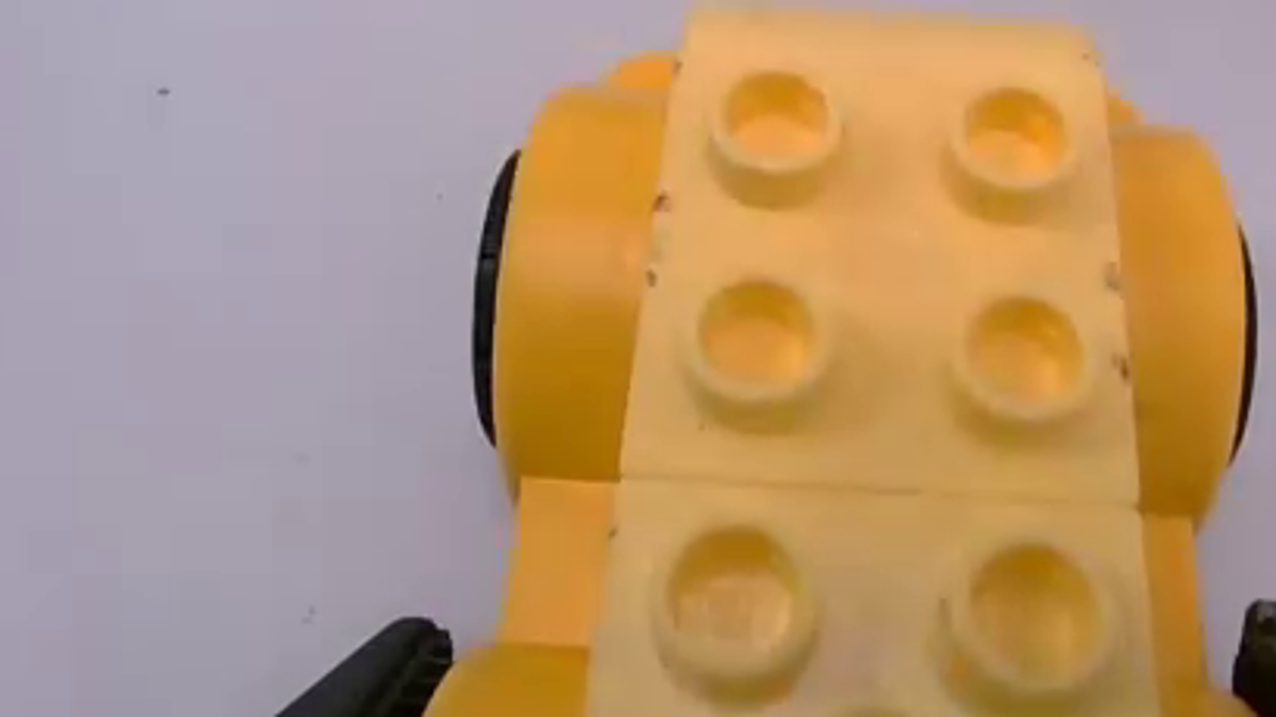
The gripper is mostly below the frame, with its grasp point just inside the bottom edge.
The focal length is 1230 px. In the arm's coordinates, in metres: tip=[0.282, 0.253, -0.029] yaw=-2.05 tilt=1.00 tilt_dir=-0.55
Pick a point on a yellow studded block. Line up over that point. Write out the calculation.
Yellow studded block: pixel (878, 310)
Going straight down, the gripper lands at: (833, 686)
Gap right in the picture ≈ -0.001 m
Gap up in the picture ≈ 0.015 m
Picture right, in the arm's axes = (cos(yaw), sin(yaw)) = (cos(-2.05), sin(-2.05)) = (-0.461, -0.887)
Picture up, in the arm's axes = (-sin(yaw), cos(yaw)) = (0.887, -0.461)
Move = gap right × picture right + gap up × picture up = -0.001 × (-0.461, -0.887) + 0.015 × (0.887, -0.461) = (0.014, -0.006) m
Target = tip + move = (0.282, 0.253) + (0.014, -0.006) = (0.296, 0.247) m
Distance to move = √(0.014² + (-0.006)²) = 0.015 m
Lined up before the move (within 0.02 m)? 0.015 < 0.02, so yes
